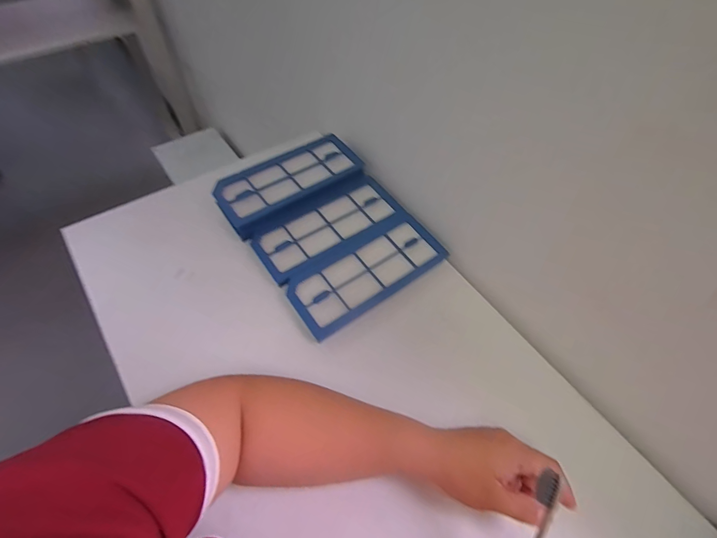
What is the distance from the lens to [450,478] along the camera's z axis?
29.0 cm

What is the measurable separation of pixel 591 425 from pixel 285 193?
45.6 centimetres

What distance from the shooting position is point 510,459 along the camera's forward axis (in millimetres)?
298

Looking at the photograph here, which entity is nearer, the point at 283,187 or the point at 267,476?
the point at 267,476

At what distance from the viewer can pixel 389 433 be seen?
30.7 cm

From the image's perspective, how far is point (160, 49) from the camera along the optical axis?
3.852ft

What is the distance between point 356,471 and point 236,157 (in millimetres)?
967

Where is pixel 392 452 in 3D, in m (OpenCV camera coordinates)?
(0.029, 0.157, 0.301)

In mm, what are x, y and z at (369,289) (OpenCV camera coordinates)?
(14, 25, 434)

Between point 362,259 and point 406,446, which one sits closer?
point 406,446

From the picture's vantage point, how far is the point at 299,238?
464mm

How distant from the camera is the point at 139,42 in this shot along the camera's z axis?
4.086 feet

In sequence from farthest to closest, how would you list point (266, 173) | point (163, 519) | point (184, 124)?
1. point (184, 124)
2. point (266, 173)
3. point (163, 519)

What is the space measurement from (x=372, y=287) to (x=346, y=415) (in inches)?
6.52

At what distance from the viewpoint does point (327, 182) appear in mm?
502

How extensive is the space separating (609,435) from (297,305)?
0.364m

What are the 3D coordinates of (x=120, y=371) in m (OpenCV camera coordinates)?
(-0.260, 0.112, 0.387)

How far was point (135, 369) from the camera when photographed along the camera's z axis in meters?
0.393

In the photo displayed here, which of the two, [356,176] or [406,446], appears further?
[356,176]

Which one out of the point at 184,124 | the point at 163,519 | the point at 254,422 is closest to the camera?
the point at 163,519

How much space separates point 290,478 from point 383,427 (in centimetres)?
8.8

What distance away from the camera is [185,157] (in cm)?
95.9

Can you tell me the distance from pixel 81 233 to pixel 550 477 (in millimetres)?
564
